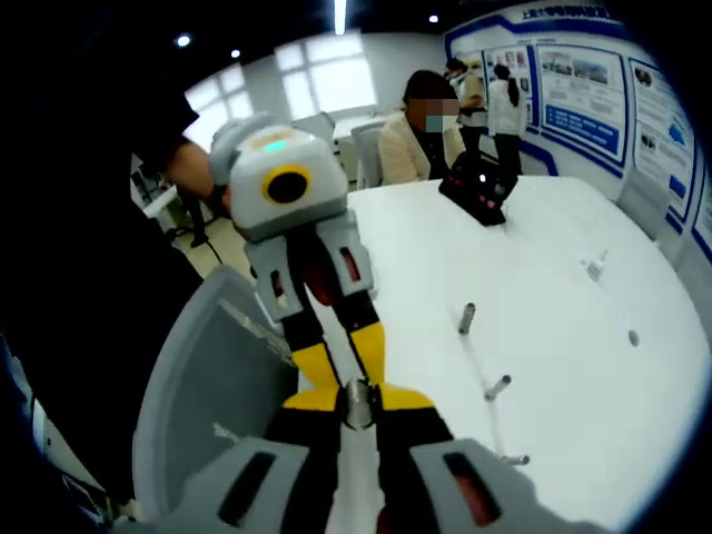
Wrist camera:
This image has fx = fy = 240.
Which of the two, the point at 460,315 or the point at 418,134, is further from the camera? the point at 418,134
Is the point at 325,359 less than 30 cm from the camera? yes
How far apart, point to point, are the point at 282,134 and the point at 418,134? 88.5 cm
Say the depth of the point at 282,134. 10.9 cm
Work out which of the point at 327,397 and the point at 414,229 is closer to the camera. the point at 327,397
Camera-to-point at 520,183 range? 62.5 cm
